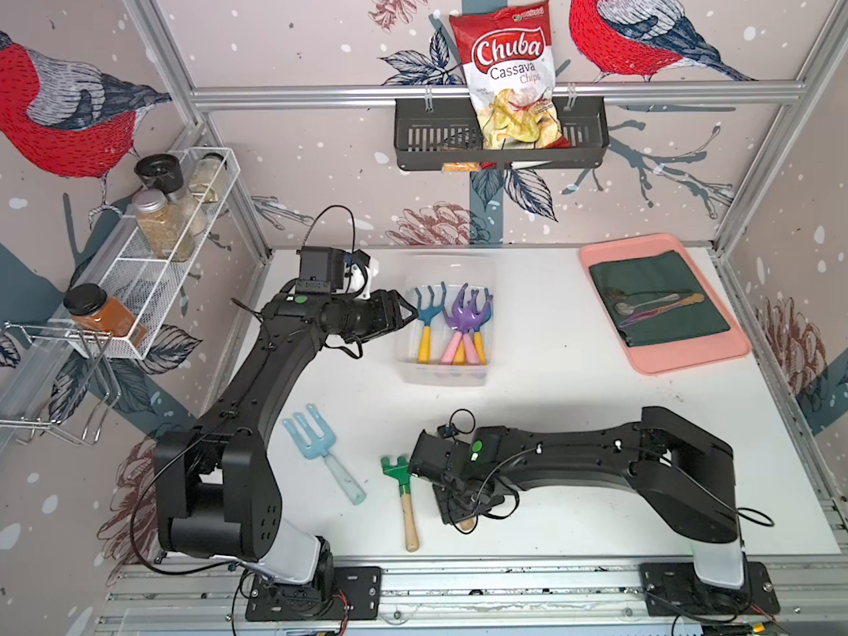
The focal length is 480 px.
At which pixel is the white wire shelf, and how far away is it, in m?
(165, 229), 0.729 m
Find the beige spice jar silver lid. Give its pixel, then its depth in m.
(168, 235), 0.736 m
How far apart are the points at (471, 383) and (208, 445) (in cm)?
57.7
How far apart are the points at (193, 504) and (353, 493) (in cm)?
41.8
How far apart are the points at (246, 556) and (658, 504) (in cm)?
38.9
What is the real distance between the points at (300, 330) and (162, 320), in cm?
28.4
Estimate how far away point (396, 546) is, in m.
0.796
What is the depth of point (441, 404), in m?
0.968
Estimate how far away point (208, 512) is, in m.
0.448
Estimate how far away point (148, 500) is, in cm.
84.5
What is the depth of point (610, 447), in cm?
50.8
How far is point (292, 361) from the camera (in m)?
0.553
